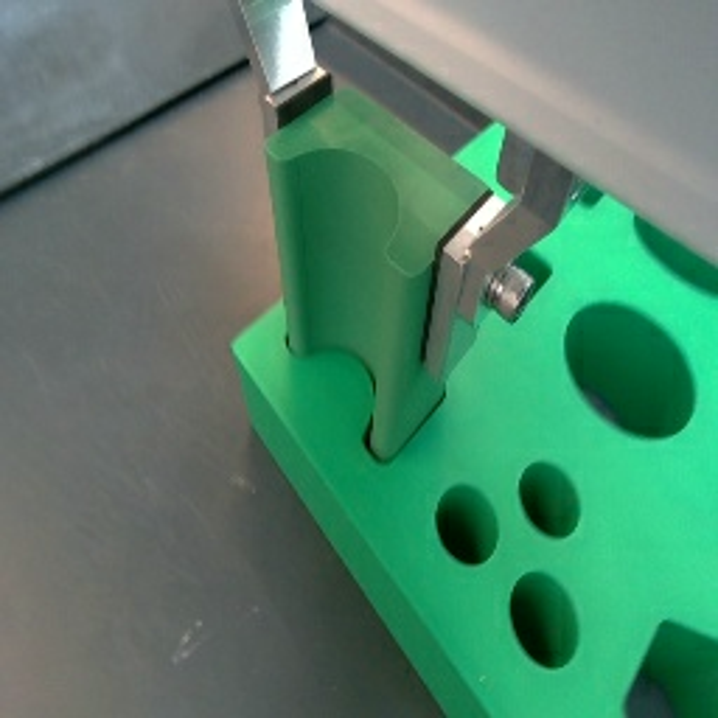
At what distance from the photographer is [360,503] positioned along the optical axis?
152 mm

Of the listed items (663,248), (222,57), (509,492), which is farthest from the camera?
(222,57)

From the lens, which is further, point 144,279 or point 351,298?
point 144,279

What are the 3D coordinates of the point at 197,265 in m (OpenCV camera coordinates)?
(-0.094, -0.043, 0.268)

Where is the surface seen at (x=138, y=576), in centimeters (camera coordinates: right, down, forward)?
(-9.1, 7.0, 18.7)

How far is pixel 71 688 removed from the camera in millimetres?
168

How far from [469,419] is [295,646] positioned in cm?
9.8

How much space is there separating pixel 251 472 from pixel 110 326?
0.110 m

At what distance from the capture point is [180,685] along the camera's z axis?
16.9cm

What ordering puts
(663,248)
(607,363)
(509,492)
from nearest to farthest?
(509,492)
(607,363)
(663,248)

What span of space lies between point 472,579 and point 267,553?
0.092 m

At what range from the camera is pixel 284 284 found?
16.4 cm

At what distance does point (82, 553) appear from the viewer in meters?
0.190

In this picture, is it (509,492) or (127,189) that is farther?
(127,189)

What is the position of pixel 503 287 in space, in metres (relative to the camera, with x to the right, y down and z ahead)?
(0.038, -0.013, 0.110)

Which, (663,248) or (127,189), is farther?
(127,189)

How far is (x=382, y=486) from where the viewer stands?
6.10 inches

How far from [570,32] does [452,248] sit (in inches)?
2.02

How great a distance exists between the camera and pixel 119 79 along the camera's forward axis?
1.053ft

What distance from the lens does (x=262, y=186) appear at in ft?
0.993

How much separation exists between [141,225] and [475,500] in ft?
0.798

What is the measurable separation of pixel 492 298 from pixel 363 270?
0.052 m

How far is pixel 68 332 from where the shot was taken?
24.4cm
